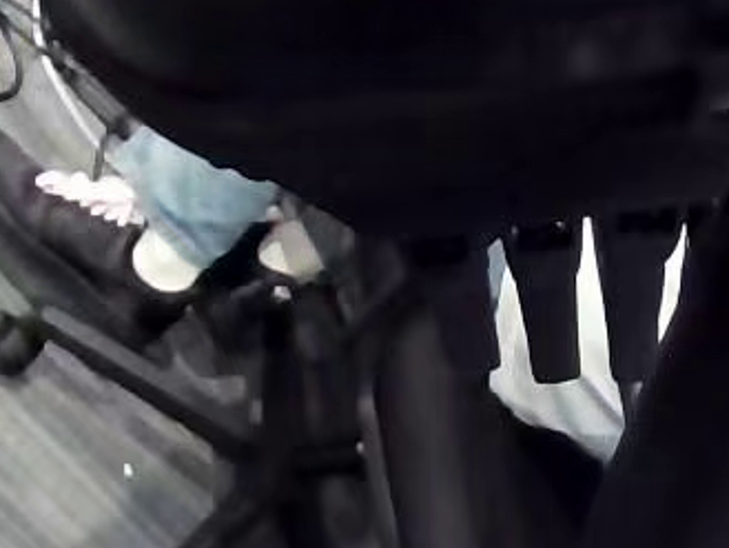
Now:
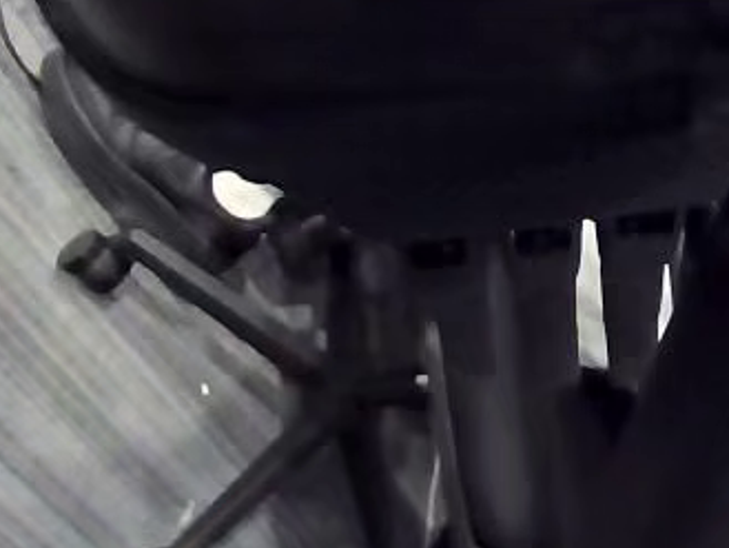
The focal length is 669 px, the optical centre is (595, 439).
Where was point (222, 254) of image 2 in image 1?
[145, 328]
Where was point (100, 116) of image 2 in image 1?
[11, 192]
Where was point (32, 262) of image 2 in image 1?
out of view
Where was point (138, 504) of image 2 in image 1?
out of view
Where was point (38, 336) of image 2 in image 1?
out of view
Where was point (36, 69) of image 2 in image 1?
out of view
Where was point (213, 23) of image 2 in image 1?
on the gripper
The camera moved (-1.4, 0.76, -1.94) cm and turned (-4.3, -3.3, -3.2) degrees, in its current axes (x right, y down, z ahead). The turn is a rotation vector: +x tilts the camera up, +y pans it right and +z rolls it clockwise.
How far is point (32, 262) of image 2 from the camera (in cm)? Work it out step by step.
In image 1: out of view, so can't triangulate
Estimated depth ~ 64.1 cm
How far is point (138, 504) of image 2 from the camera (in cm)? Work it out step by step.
In image 1: out of view, so can't triangulate
Estimated depth ~ 72.5 cm
